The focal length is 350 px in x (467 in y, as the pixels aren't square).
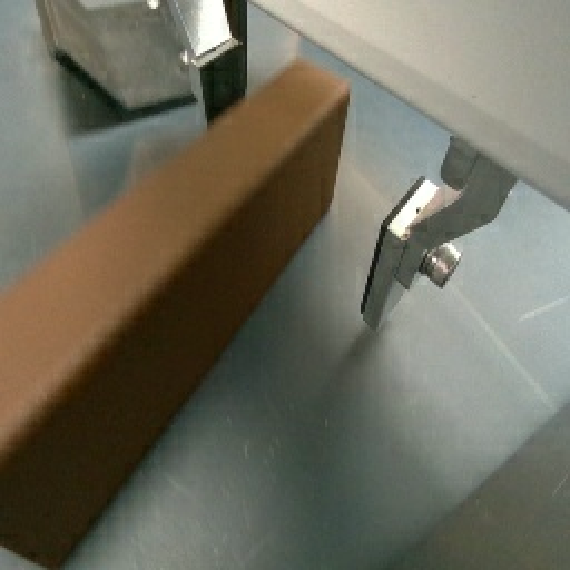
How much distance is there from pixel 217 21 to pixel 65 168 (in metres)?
0.098

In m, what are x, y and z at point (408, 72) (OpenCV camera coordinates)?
(0.026, -0.032, 0.070)

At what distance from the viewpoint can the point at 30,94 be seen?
0.690ft

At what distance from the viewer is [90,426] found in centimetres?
8.2

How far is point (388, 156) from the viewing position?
0.202 meters

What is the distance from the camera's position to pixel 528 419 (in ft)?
0.410

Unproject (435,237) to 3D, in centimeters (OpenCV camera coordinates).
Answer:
(4.6, -1.0, 10.1)

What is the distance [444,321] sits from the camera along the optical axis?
0.475 ft

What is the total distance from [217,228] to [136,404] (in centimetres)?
4.3

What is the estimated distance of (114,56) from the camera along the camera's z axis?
0.226 metres

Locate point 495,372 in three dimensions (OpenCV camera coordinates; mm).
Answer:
(84, 26, 134)

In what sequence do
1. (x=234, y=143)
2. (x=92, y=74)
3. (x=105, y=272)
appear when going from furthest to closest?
1. (x=92, y=74)
2. (x=234, y=143)
3. (x=105, y=272)

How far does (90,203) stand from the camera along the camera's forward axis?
16.6 cm

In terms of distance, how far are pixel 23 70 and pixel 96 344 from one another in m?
0.226

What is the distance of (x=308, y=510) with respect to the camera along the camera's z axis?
106 millimetres

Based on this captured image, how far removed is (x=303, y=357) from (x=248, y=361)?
2.1cm

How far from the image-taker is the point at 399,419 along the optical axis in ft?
0.400

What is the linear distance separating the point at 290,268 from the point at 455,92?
0.315 feet

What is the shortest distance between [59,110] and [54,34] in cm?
4.2

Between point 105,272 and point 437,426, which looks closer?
point 105,272

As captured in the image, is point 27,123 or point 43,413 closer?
point 43,413

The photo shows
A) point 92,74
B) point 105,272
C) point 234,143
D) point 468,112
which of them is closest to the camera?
point 468,112
